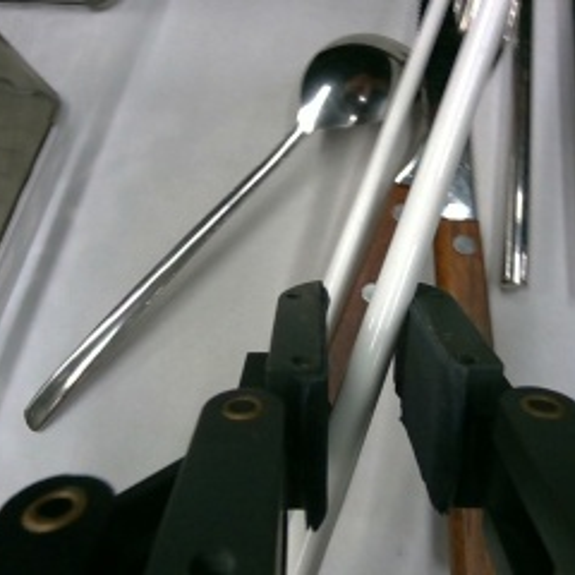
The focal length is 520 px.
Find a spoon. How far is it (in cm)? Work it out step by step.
Location: (350, 70)
Opposite edges: (25, 410), (389, 46)
Span in pixels = sqrt((389 - 25)**2 + (410 - 46)**2) = 515 px
Real span ~ 17.3 cm
Distance = focal length * real span / span in pixels = 520 * 17.3 / 515 = 17.5 cm
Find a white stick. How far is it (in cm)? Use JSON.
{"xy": [418, 221], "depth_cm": 9.3}
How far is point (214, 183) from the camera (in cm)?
18.5
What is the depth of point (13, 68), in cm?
18.1
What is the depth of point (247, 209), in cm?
17.9
